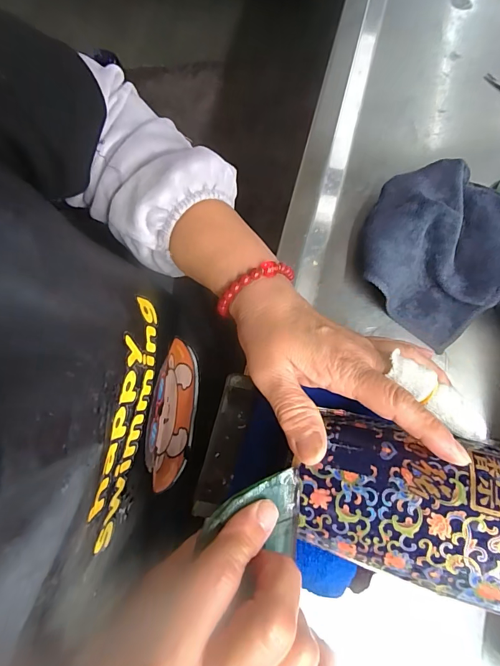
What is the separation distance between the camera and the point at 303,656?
0.158 meters

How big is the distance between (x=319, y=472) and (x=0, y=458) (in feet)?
0.471

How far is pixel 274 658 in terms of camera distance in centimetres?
15.0

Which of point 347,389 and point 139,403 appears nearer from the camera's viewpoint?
point 347,389

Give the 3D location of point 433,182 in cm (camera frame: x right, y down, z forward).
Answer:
(16.5, -13.5, 31.6)

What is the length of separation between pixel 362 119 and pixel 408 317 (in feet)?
1.717

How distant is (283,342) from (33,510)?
136mm

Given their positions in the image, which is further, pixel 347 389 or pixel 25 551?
pixel 347 389

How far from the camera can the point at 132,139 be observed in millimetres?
273

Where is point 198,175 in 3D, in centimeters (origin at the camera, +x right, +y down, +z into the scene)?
(-3.4, -11.0, 26.4)

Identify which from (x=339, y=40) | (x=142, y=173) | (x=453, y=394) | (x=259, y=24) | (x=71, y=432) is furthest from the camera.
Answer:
(x=259, y=24)

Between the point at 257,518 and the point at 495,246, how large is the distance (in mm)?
277

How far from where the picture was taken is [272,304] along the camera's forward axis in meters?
0.234

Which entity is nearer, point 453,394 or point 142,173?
point 453,394

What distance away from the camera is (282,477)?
20.2 centimetres

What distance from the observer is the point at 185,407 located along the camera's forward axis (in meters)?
0.350

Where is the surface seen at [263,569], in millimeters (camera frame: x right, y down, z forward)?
(7, 106, 172)

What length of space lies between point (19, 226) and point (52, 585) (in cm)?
16.2

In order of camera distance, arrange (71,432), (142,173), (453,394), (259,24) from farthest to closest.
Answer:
1. (259,24)
2. (142,173)
3. (453,394)
4. (71,432)

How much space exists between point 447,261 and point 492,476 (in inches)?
7.41

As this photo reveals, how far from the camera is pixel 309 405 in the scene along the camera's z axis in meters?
0.211

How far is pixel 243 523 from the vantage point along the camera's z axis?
7.18 inches

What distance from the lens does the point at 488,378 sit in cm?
32.1
